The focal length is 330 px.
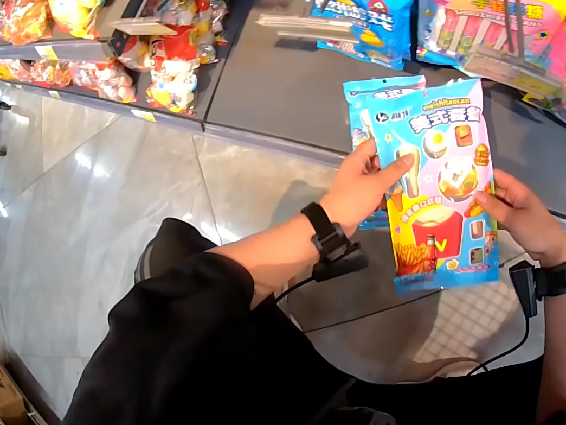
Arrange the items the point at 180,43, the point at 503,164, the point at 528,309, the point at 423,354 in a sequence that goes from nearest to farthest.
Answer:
the point at 528,309, the point at 503,164, the point at 180,43, the point at 423,354

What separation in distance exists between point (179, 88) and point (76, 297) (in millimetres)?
982

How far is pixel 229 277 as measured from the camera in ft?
1.079

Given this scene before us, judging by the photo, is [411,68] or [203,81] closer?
[411,68]

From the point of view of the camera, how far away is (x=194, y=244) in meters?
0.430

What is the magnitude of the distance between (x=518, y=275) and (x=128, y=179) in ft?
3.492

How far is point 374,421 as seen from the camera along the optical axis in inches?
9.77

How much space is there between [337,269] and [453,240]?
0.522 ft

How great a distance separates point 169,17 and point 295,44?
0.937 ft

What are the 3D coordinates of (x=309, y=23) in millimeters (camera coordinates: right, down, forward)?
(24, -151, 236)

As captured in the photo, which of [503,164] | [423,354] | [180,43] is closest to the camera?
[503,164]

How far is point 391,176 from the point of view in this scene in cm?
37.5

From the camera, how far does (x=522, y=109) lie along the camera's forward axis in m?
0.478

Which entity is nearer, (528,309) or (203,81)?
(528,309)

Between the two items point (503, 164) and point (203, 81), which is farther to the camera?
point (203, 81)

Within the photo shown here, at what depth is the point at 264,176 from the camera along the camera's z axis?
85.3 cm

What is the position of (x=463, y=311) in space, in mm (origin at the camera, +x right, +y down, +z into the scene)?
(420, 239, 670)

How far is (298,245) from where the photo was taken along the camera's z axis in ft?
1.197

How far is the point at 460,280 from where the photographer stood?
0.410m

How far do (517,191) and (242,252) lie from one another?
33.8 centimetres

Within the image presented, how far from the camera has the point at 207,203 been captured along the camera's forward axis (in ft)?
2.933

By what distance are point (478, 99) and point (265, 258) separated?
0.323 metres

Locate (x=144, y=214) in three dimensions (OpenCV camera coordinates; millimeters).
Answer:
(-430, 12, 975)
